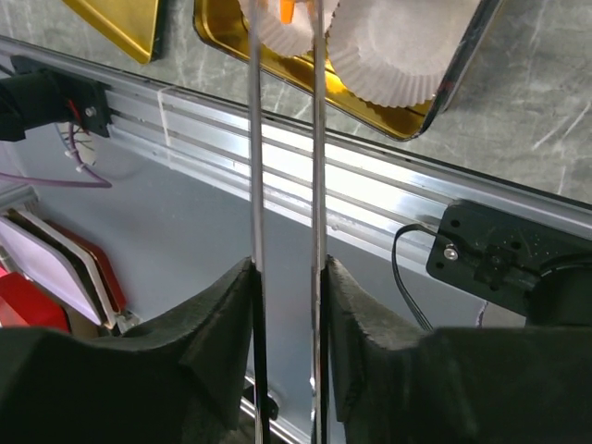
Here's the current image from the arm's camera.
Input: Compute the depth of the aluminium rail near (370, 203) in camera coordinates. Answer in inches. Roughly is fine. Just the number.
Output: 12
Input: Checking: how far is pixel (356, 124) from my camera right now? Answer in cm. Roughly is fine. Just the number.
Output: 27
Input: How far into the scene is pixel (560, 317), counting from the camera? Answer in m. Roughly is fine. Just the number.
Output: 0.19
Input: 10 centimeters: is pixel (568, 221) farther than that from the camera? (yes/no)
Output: yes
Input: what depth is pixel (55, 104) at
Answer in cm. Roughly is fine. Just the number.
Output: 46
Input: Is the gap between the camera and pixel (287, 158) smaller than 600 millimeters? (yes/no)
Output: yes
